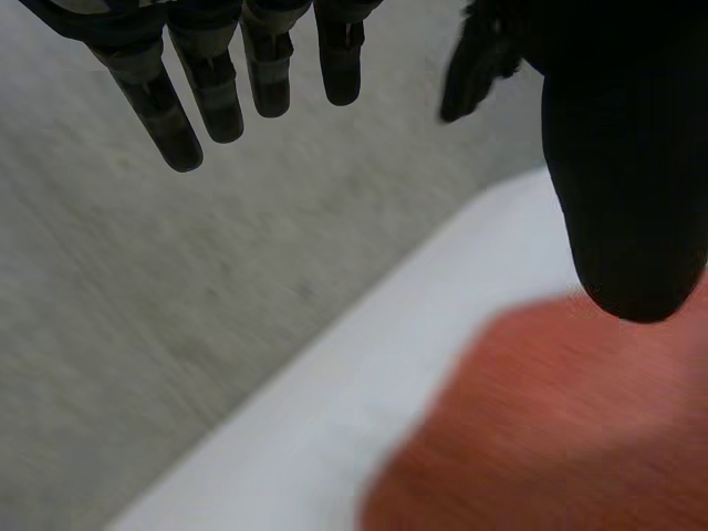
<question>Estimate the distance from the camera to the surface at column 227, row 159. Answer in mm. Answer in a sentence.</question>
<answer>The depth is 634mm.</answer>
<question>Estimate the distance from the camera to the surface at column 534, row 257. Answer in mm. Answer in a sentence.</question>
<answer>The depth is 446mm.</answer>
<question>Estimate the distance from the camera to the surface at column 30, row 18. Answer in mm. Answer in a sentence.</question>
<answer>The depth is 534mm.</answer>
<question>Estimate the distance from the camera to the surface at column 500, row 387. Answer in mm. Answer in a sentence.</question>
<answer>The depth is 296mm.</answer>
